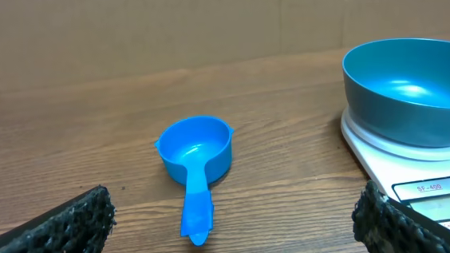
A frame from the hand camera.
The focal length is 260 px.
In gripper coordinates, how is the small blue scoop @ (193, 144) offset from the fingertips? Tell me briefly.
Shift 62 millimeters left, 123 millimeters down and 221 millimeters forward.
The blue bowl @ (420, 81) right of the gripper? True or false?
True.
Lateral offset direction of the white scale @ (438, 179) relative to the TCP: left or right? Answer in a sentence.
From the hand's current position, the white scale @ (438, 179) is to the right.
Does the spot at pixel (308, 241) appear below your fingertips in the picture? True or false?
True.
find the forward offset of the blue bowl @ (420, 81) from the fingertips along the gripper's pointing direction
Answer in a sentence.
Ignoring sideways offset, the blue bowl @ (420, 81) is ahead of the fingertips along the gripper's axis by 257 millimeters.
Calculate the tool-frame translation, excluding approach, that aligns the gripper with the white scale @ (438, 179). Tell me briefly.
It's 197 millimeters right and 102 millimeters down.
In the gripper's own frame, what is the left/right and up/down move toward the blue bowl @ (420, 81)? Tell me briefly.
Shift 243 millimeters right and 46 millimeters down.
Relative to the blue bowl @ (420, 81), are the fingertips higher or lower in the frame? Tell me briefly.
The fingertips are lower in the frame.
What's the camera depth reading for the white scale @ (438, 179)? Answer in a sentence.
Relative to the camera, the white scale @ (438, 179) sits at a depth of 254 millimeters.
